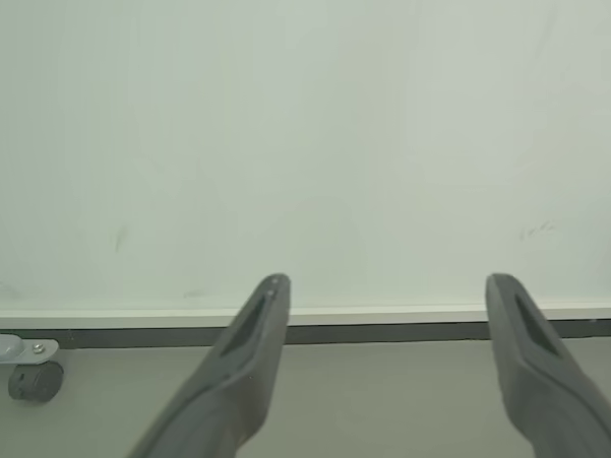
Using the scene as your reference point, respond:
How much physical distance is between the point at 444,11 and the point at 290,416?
52.7cm

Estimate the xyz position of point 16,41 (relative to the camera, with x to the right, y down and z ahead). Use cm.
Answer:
(-30.2, -19.8, 58.0)

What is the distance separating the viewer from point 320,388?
68.4 centimetres

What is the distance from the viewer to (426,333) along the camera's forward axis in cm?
74.7

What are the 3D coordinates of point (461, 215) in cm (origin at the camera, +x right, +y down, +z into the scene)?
(21.1, -1.9, 65.3)

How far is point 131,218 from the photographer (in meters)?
0.673

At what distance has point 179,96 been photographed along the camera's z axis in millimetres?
600

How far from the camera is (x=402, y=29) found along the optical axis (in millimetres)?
553

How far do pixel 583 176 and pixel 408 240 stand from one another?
250 millimetres

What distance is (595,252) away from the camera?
67.1cm

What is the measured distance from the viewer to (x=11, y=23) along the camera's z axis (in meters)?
0.572

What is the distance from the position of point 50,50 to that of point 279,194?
0.287 m

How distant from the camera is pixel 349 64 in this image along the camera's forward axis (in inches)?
22.51

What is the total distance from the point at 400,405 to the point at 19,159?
56.5cm

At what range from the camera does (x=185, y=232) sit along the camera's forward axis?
0.680 metres

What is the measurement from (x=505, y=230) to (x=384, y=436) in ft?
1.070

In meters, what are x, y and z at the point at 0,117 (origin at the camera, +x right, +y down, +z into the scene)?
(-0.342, -0.125, 0.619)

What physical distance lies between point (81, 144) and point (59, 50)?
10.4 cm
